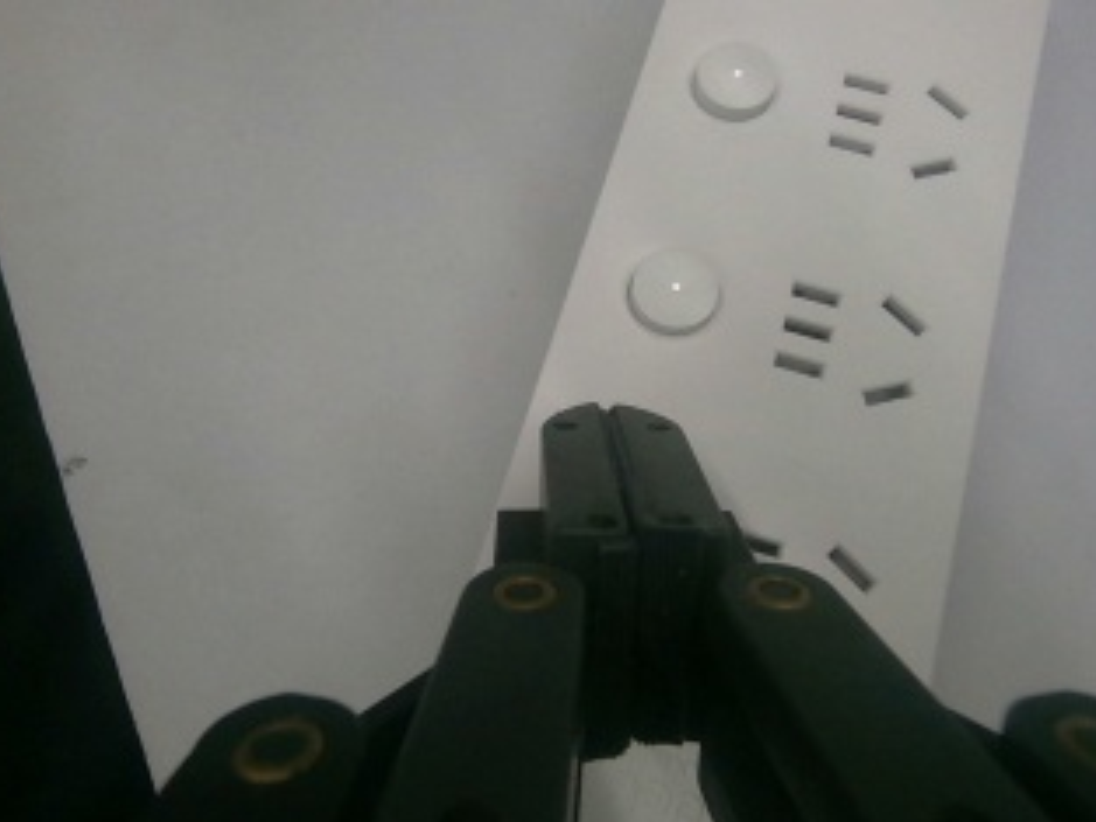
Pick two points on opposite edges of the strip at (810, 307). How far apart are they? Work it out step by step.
Real span ≈ 6.6 cm
Opposite edges: (580, 267), (987, 339)
Span in the image = √((987 - 580)² + (339 - 267)²) = 413 px
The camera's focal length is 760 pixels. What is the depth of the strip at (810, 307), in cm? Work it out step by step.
Depth = focal length · real span / span in the image = 760 · 6.6 / 413 = 12.1 cm
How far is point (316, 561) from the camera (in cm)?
14.5
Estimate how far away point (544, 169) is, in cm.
16.6
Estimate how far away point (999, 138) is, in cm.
12.9
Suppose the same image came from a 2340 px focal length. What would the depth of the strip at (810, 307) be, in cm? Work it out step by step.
Depth = focal length · real span / span in the image = 2340 · 6.6 / 413 = 37.4 cm
